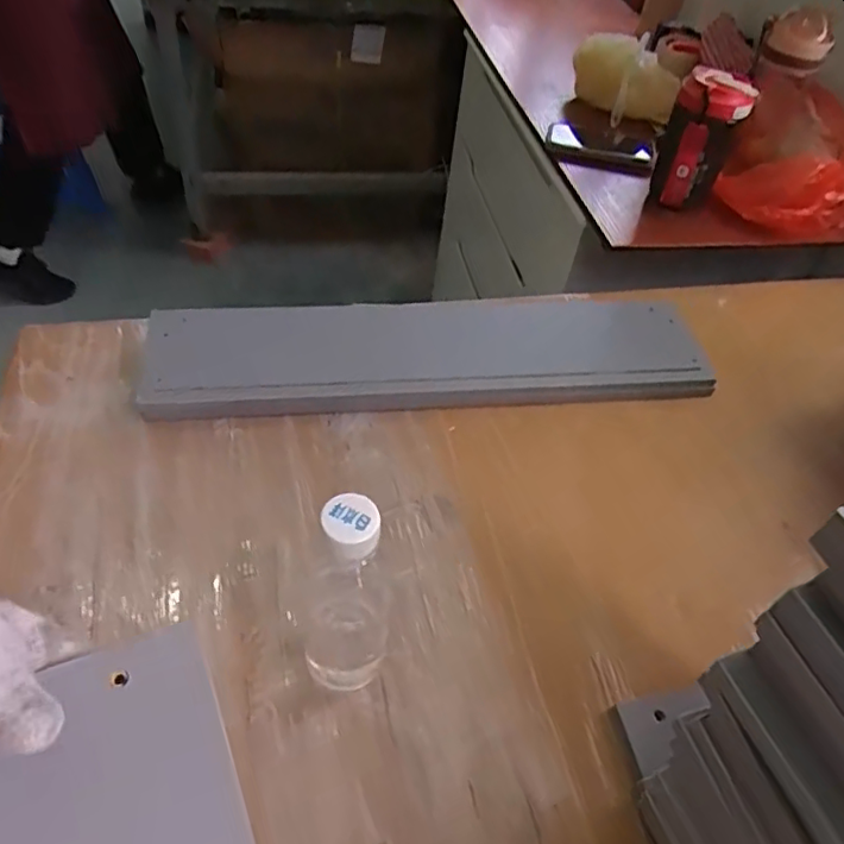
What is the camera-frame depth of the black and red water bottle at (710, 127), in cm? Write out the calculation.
Opposite edges: (729, 72), (662, 206)
Real size across the line of sight ≈ 18.1 cm
Apparent size = sqrt((729 - 662)^2 + (206 - 72)^2) = 150 px
Focal length ≈ 680 px
Depth = focal length * real size / apparent size = 680 * 18.1 / 150 = 82.1 cm
